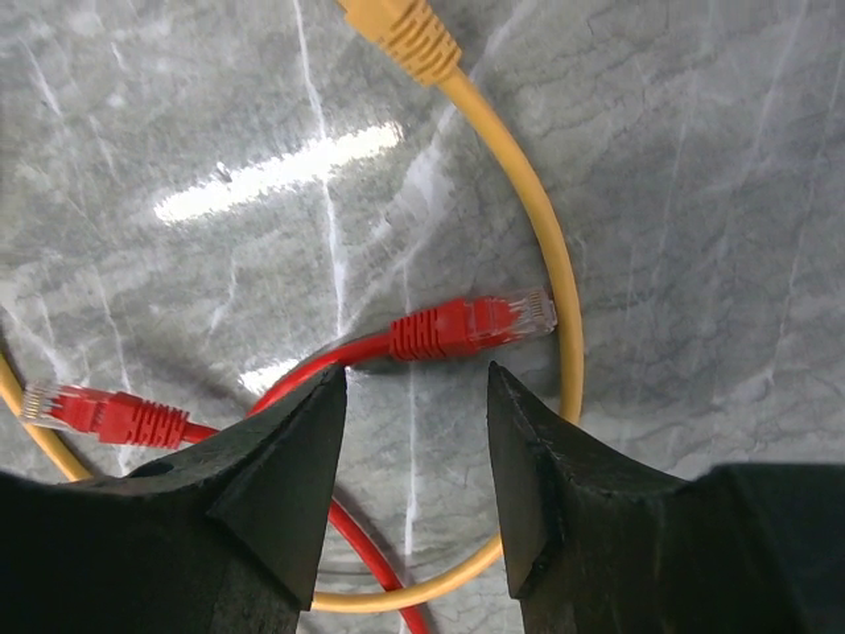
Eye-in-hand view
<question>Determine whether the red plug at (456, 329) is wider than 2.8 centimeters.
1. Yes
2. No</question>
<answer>2. No</answer>
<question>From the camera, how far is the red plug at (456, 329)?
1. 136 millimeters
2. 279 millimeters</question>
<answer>1. 136 millimeters</answer>
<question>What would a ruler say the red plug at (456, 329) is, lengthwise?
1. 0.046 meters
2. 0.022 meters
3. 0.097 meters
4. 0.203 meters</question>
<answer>1. 0.046 meters</answer>
